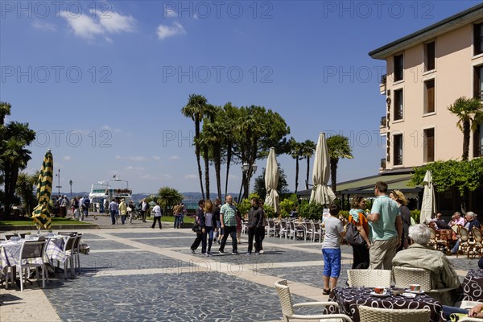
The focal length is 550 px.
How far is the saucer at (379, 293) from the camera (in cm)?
527.0
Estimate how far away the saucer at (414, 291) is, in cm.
548.0
